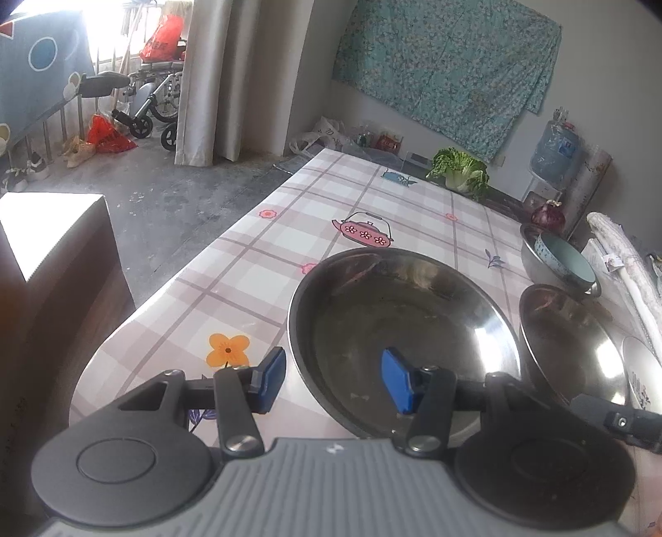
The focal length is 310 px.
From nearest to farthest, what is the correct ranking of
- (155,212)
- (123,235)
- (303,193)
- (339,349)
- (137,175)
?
(339,349) → (303,193) → (123,235) → (155,212) → (137,175)

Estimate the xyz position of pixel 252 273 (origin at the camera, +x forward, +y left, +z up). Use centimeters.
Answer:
(27.6, 7.4, 0.6)

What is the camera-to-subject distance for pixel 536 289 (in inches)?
11.81

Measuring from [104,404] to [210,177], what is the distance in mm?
1389

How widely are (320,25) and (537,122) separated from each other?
1.501 meters

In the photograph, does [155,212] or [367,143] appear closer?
[155,212]

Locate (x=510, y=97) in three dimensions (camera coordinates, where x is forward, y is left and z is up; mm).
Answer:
(1505, -1157, 1195)

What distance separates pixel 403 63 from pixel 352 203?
1.791 m

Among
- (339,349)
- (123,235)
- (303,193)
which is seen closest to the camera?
(339,349)

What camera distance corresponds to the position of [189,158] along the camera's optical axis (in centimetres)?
135.7

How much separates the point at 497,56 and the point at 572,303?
1.950 meters

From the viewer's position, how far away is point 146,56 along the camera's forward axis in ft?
4.017

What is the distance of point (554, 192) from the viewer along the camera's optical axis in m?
1.567

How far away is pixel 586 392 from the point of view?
0.800 ft

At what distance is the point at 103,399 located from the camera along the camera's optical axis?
5.96 inches

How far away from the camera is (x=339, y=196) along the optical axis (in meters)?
0.421

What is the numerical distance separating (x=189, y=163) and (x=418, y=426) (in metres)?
1.640

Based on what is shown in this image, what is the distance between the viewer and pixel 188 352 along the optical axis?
0.654 feet

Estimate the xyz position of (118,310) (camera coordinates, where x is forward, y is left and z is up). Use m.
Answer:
(0.558, 0.473, -0.066)

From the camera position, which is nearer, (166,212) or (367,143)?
(166,212)

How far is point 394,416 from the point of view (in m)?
0.202

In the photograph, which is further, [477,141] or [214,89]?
[477,141]

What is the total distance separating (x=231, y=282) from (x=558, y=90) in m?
2.268
